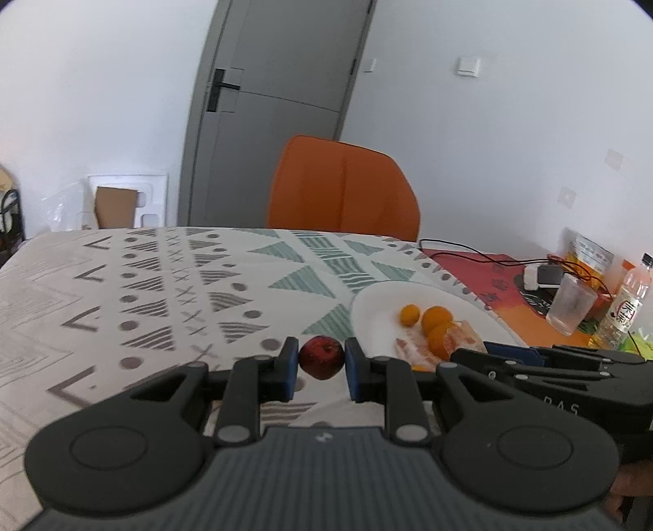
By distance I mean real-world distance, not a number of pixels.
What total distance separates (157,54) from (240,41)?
1.417 feet

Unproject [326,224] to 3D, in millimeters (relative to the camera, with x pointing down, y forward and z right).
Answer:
(-130, 811, 8)

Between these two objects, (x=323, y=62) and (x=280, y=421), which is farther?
(x=323, y=62)

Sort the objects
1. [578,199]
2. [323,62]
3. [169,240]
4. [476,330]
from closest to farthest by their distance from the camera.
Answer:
1. [476,330]
2. [169,240]
3. [578,199]
4. [323,62]

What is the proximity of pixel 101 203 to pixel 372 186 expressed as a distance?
133.7 cm

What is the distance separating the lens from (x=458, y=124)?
38.88 inches

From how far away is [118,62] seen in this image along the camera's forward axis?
95.2cm

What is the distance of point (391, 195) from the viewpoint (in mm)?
868

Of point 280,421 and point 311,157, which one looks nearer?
point 280,421

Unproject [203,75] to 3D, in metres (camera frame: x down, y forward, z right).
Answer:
(-0.983, 1.198, -0.597)

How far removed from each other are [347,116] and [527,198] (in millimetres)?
1209

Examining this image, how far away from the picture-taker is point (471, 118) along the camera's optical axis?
3.037 ft

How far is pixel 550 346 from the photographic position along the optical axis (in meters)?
0.396

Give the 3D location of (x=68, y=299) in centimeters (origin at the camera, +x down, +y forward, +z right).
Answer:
(2.7, 22.9, -26.1)

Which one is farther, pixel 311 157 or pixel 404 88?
pixel 404 88

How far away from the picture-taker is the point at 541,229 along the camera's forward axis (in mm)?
744

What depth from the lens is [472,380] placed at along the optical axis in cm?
8.5

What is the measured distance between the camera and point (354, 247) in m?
0.522

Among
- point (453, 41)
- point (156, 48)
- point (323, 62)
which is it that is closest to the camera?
point (453, 41)

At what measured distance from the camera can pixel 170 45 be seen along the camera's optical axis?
1.036 metres

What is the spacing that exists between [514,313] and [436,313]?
10.91 inches

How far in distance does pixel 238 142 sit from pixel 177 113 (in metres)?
0.374

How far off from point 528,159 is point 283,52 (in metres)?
1.306
